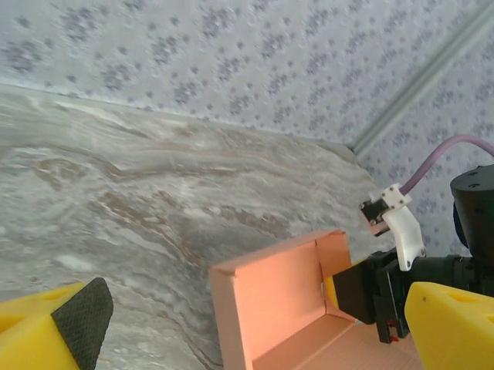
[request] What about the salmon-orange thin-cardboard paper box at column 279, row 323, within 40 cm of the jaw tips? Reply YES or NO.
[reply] YES.
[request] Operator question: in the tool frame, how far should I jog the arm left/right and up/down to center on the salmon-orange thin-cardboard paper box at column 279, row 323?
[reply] 2.6 cm to the right / 18.8 cm down.
